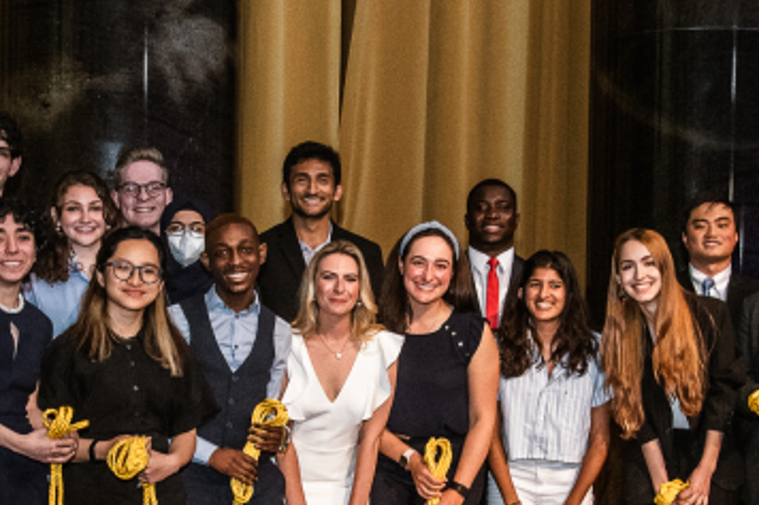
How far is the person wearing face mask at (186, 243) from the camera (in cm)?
503.5
